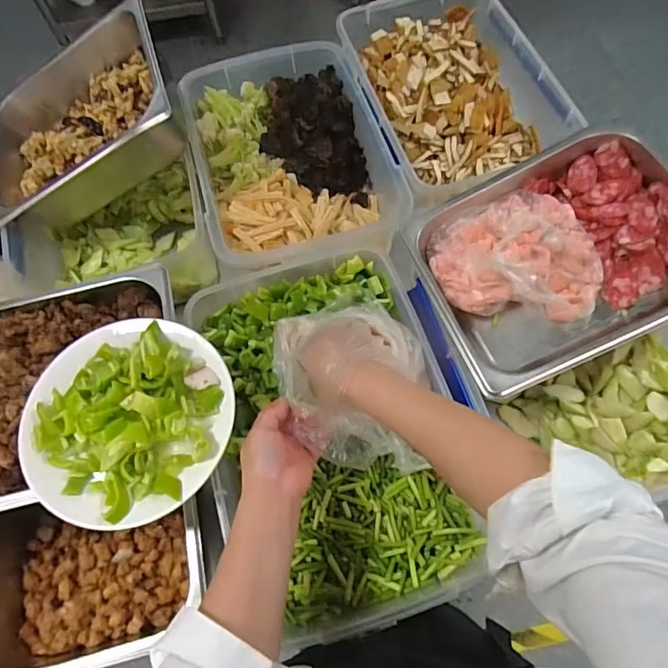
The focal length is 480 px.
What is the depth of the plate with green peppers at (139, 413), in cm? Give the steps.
Endpoints: (20, 422), (233, 422)
Physical size ≈ 22.2 cm
Size in pixels = 233 - 20 = 213 px
Distance from the camera = focal length × physical size / size in pixels = 480 × 22.2 / 213 = 50.0 cm
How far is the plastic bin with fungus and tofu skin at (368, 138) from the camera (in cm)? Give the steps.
Endpoints: (274, 47), (320, 255)
Physical size ≈ 33.4 cm
Size in pixels = √((320 - 274)² + (255 - 47)²) = 213 px
Distance from the camera = focal length × physical size / size in pixels = 480 × 33.4 / 213 = 75.3 cm
